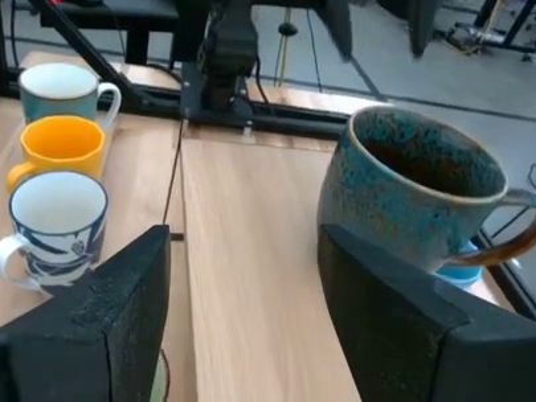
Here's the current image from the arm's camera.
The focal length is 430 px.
Q: Suppose the robot wants the yellow mug at (x=62, y=139) to leave its view as fast as possible. Should it rotate the camera left or right?
A: right
Q: If the rule is 'grab the handle at (x=519, y=197) unless it is closer to the camera than the yellow mug at (x=62, y=139)', should the handle at (x=519, y=197) be grabbed?
A: no
Q: Which edge should a side-to-side scan start from, right or left, if the handle at (x=519, y=197) is meant to come ahead of the yellow mug at (x=62, y=139)?
A: right
